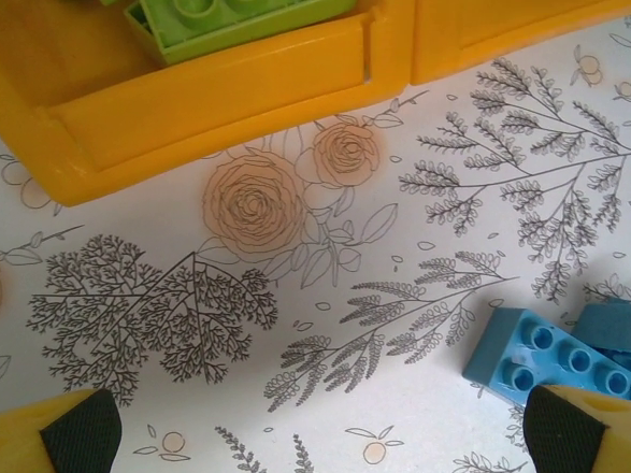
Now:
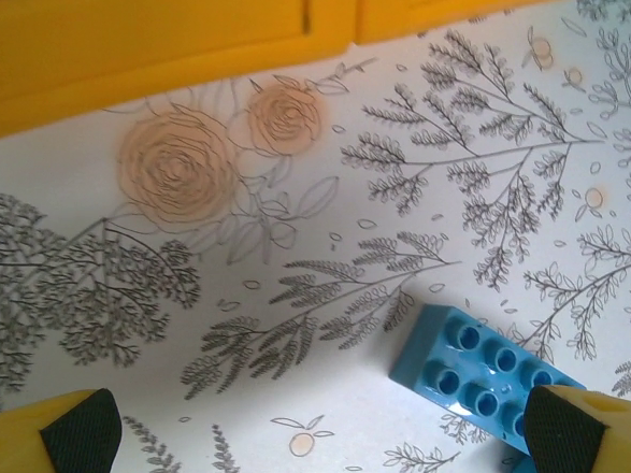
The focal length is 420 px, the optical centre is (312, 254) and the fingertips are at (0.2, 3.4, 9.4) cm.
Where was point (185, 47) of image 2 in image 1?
[262, 105]
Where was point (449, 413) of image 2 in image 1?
[515, 423]
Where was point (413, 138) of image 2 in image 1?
[466, 162]
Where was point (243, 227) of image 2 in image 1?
[313, 254]
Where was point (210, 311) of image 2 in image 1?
[287, 331]
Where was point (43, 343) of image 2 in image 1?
[147, 363]
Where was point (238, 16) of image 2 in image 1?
[306, 74]
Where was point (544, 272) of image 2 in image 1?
[604, 284]
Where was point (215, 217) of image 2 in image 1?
[288, 246]
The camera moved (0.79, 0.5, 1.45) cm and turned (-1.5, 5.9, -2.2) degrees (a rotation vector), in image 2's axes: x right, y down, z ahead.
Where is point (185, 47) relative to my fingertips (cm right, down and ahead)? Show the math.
Match in image 1: (262, 105)
Lens distortion: small
With the camera's turn undone = (262, 105) rotated by (1.5, -5.9, 2.2) degrees = (223, 87)
Parallax in y = 87 − 47 = 40 px
Pixels from centre = 87 − 254 = -167 px
Depth = (focal length × move down − pixels from centre × move ahead) / parallax = (420 × 0.5 − (-167) × 1.45) / 40 = (210 − (-242.15)) / 40 = 452.15 / 40 = 11.3 cm
Right of the camera = (x − centre x) × depth / focal length = (185 − 312) × 11.3 / 420 = -3.4 cm
Down from the camera = (y − centre y) × depth / focal length = (47 − 254) × 11.3 / 420 = -5.6 cm
Offset = (right, down, depth) − fingertips = (-3.4, -5.6, 11.3) − (0.2, 3.4, 9.4) = (-3.6, -9.0, 1.9) cm
Between the fingers? no
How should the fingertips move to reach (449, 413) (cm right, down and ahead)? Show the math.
Match in image 1: (515, 423)
Lens distortion: small
With the camera's turn undone = (515, 423) rotated by (1.5, -5.9, 2.2) degrees = (456, 410)
Parallax in x = 456 − 449 = 7 px, too small to triangulate
Estimated depth ≈ 15.9 cm
Right of the camera = (x − centre x) × depth / focal length = (449 − 312) × 15.9 / 420 = 5.2 cm
Down from the camera = (y − centre y) × depth / focal length = (413 − 254) × 15.9 / 420 = 6.0 cm
Offset = (right, down, depth) − fingertips = (5.2, 6.0, 15.9) − (0.2, 3.4, 9.4) = (5.0, 2.6, 6.5) cm
Between the fingers? no
